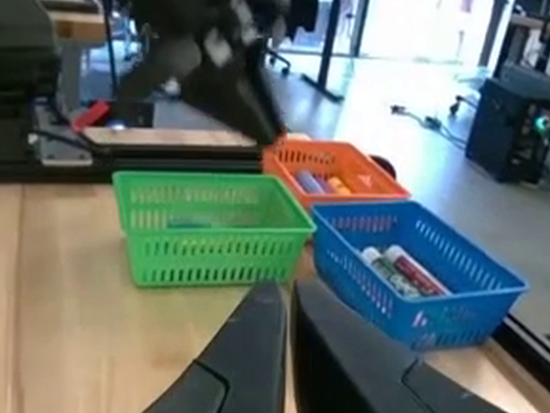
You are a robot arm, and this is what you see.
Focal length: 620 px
Distance of pixel <2, 162> from the lens in centimetres? Round it.
61 cm
Compare the depth of pixel <530, 128> and pixel <379, 58>. Which is farther?
pixel <379, 58>
Could you estimate how far pixel <520, 120> is from the camera in centimetres? Round it.
328 cm
What is the depth value of pixel <78, 391> in centimetres? Round it.
36 cm
Which one is deeper in the image, pixel <531, 52> or pixel <467, 2>?
pixel <467, 2>
Checking: how far is pixel <78, 391> from pixel <2, 162> in centimetres? Round it.
33 cm
